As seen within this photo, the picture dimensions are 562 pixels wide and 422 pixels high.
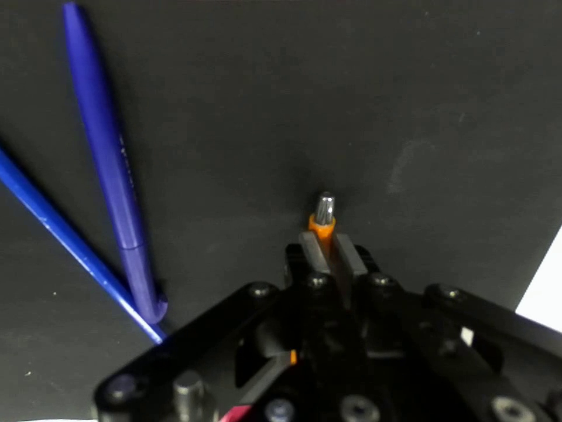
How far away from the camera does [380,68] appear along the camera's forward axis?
0.445ft

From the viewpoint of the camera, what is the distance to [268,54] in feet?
0.42

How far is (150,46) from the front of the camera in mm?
121

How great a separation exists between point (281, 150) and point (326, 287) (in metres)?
0.06

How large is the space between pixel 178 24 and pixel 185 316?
0.474 feet

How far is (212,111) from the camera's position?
137 millimetres

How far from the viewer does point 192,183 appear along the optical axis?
0.15 m

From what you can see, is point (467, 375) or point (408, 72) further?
point (408, 72)

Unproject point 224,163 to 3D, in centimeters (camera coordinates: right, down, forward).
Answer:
(-2.2, -1.8, 15.1)

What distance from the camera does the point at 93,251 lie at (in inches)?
6.73

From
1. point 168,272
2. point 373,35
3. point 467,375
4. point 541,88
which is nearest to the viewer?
point 467,375

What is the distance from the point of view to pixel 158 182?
153mm

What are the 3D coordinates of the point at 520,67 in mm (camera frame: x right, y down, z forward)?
(80, -48, 142)

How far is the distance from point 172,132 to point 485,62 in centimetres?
10.8

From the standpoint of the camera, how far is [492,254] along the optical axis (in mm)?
204

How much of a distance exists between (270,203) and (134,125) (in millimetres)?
62

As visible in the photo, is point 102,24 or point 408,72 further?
point 408,72
